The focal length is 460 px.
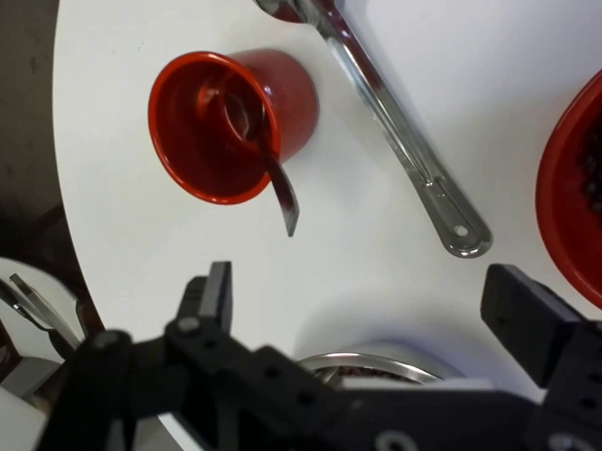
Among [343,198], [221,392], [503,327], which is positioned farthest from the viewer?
[343,198]

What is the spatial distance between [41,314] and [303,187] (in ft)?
3.364

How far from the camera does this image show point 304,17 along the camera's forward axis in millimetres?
285

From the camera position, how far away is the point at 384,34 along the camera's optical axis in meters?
0.285

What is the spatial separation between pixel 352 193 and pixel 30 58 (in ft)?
4.501

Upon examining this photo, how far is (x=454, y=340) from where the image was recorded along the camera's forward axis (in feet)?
1.174

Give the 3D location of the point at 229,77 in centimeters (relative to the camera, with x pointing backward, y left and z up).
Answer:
(-31.8, 5.0, 10.4)

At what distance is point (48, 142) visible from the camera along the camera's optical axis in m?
1.434

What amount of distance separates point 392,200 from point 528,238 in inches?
3.45

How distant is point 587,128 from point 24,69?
1.531 m

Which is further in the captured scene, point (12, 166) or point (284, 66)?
point (12, 166)

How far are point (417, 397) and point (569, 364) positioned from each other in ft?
0.106

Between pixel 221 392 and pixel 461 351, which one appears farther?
pixel 461 351

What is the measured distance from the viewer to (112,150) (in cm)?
41.8

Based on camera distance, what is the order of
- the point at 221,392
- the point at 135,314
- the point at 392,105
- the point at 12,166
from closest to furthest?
the point at 221,392, the point at 392,105, the point at 135,314, the point at 12,166

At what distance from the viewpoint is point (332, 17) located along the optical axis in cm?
27.7

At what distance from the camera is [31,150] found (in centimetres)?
148.4

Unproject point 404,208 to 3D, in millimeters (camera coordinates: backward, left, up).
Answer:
(-328, -72, 12)

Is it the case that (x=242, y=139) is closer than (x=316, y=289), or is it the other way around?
(x=242, y=139)

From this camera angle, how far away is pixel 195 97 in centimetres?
31.1

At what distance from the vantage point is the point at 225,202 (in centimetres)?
28.6

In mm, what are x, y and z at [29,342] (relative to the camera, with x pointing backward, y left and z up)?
(-1204, 738, -320)

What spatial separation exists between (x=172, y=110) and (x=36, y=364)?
1293mm
